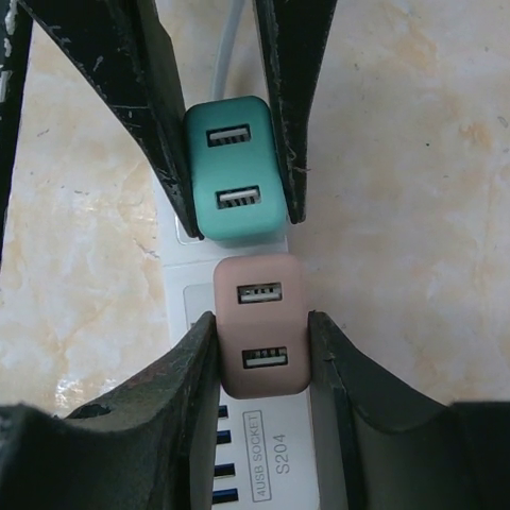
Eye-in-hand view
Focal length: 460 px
[request] To be placed on the white power strip, does the teal plug have to go down or up in the frame?
[reply] down
[request] For grasp planning: is the width of the teal plug less than 1 centimeter? Answer yes or no.
[reply] No.
